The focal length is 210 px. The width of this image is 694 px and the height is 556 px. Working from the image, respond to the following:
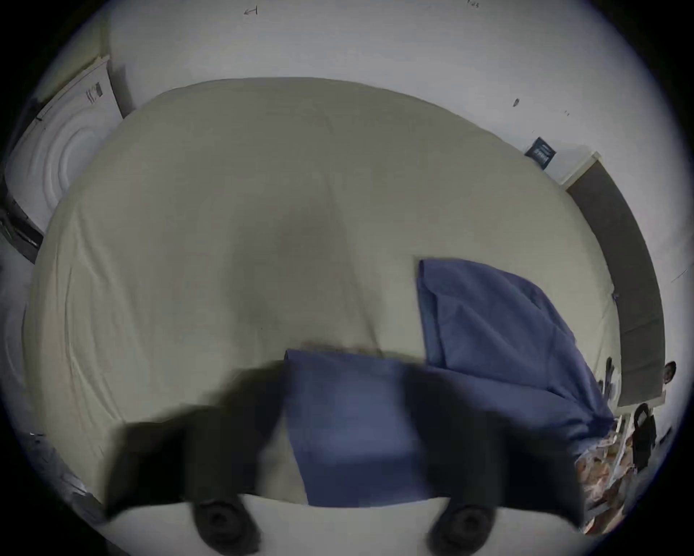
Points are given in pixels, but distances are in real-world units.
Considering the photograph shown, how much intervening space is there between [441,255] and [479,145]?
0.455 metres

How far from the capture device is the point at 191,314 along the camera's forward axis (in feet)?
0.459

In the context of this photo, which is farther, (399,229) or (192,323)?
(399,229)

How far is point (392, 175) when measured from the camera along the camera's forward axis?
0.245m

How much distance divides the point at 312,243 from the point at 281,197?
0.219ft

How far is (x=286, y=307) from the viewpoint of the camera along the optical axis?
15.9cm

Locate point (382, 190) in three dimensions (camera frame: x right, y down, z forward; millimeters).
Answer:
(42, -106, 229)

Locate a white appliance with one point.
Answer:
[64,162]

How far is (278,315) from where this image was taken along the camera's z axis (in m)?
0.155

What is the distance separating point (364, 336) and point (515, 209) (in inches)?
15.45

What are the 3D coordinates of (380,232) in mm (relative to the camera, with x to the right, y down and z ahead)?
(34, -48, 204)

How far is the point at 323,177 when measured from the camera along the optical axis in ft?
0.721

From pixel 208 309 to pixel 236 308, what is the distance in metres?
0.027

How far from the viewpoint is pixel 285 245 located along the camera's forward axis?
178 millimetres

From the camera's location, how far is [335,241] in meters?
0.189

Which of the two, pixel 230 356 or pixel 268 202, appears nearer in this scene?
pixel 230 356

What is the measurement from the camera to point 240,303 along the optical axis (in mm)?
152

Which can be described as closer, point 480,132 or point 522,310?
point 522,310
